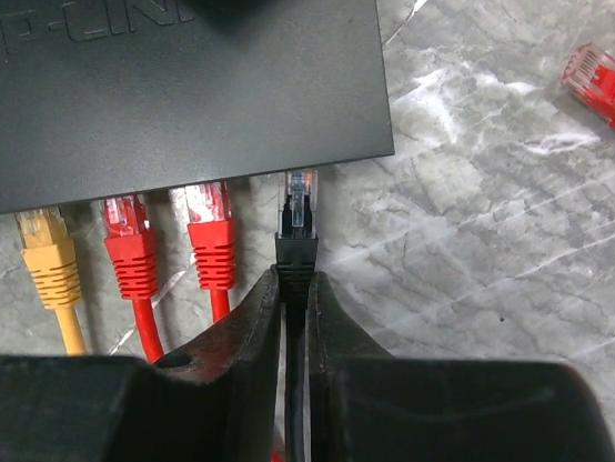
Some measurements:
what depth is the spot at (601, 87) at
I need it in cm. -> 12.1 cm, roughly.
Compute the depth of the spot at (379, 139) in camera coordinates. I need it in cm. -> That's 11.8 cm.
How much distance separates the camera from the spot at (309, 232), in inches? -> The depth is 5.3 in.
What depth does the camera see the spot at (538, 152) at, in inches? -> Estimated at 5.5 in.
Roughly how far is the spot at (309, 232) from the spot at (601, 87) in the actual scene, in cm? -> About 9.3 cm.
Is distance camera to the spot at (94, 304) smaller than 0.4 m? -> yes
